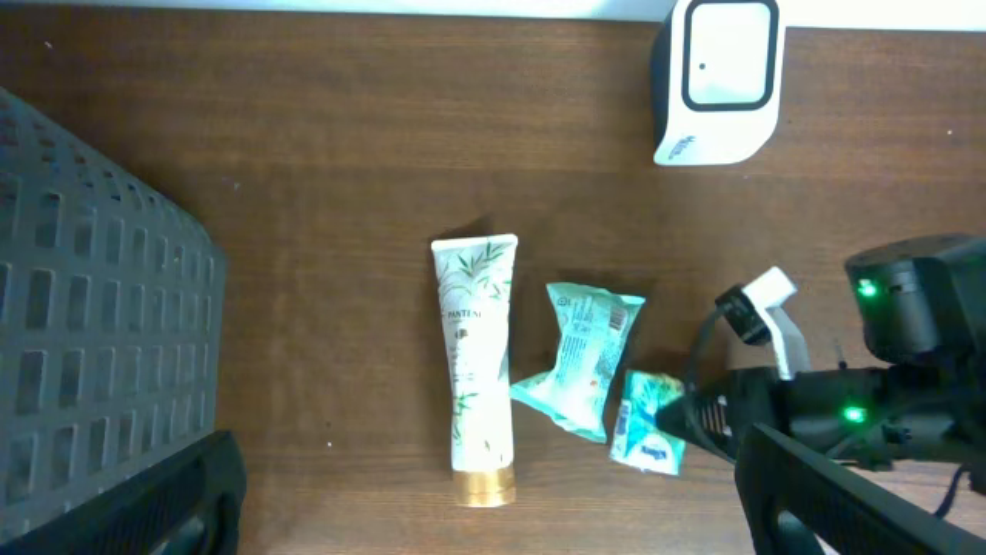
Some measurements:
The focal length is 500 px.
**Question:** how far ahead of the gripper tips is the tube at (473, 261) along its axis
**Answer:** Ignoring sideways offset, the tube at (473, 261) is ahead of the fingertips along the gripper's axis by 30.6 centimeters.

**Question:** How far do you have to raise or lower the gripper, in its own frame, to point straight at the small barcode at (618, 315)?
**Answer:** The up/down offset of the small barcode at (618, 315) from the tool axis, in the gripper frame, is 13.0 centimeters down.

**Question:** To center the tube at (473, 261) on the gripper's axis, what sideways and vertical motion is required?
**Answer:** The alignment correction needed for the tube at (473, 261) in gripper coordinates is 1.8 centimeters left and 9.7 centimeters down.

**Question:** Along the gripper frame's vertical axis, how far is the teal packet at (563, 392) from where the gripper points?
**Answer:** The up/down move of the end effector in its own frame that lines it up with the teal packet at (563, 392) is 17.4 centimeters down.

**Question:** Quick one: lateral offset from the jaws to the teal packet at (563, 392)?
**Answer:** Laterally, the teal packet at (563, 392) lies away from the gripper tips by 5.2 centimeters right.

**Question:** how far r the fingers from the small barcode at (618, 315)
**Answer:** The gap between the jaw tips and the small barcode at (618, 315) is about 32.0 centimeters.

